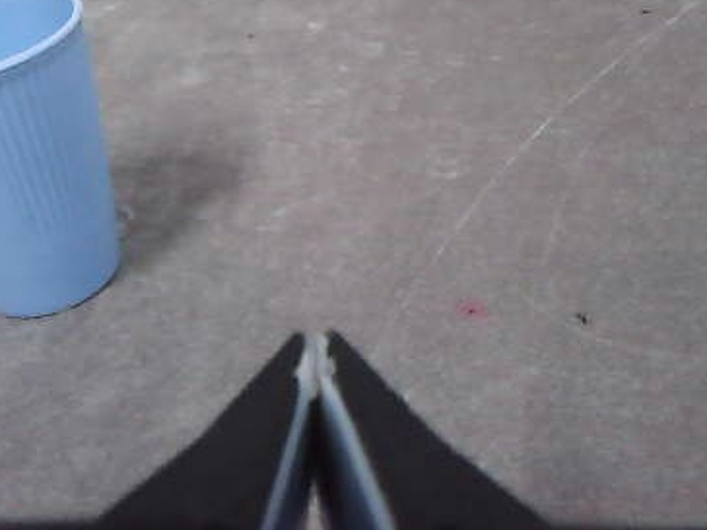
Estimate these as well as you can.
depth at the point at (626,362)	28 centimetres.
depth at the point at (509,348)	29 centimetres.
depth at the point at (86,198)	30 centimetres.
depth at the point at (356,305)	31 centimetres.
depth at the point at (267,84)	45 centimetres.
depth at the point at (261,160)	39 centimetres.
